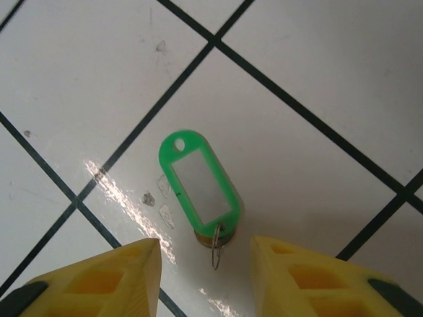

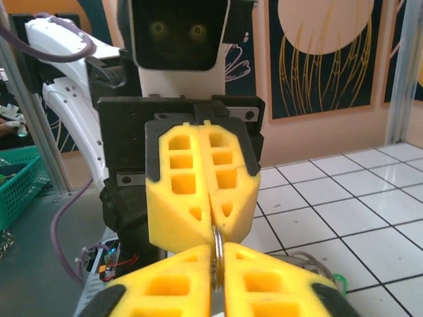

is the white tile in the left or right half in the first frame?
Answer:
right
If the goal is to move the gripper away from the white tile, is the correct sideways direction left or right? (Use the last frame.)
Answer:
left
